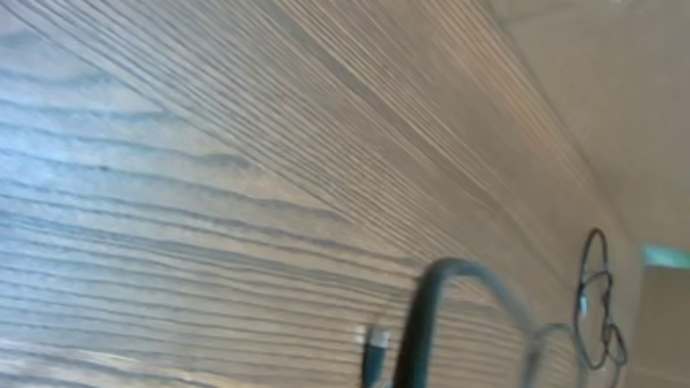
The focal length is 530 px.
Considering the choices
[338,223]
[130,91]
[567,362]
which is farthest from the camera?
[567,362]

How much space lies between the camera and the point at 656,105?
1.798ft

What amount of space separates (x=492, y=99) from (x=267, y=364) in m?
0.329

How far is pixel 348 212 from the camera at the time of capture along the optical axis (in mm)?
367

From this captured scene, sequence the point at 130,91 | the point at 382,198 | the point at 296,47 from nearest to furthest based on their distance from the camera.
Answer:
the point at 130,91
the point at 296,47
the point at 382,198

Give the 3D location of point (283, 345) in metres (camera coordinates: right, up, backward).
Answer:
(-0.038, -0.095, -0.328)

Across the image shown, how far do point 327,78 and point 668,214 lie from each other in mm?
696

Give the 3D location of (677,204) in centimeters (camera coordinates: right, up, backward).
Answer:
(49.9, -1.5, -74.6)

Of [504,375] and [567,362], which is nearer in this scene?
[504,375]

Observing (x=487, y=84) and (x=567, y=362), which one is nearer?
(x=487, y=84)

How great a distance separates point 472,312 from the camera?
498 mm

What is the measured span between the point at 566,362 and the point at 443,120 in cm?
44.5

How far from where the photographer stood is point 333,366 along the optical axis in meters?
0.362

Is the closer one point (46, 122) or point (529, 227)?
point (46, 122)

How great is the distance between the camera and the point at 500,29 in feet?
1.679

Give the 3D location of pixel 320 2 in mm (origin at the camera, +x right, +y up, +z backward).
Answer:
(-14, 120, -342)

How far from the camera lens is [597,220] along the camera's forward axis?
75.7 cm

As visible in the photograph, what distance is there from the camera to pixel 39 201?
0.231 m

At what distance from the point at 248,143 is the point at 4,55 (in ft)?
0.389

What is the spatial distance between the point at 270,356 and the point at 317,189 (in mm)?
109

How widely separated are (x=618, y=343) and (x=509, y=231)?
1.647ft

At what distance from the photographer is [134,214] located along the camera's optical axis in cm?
26.0

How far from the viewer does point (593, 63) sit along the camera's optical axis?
1.715 feet
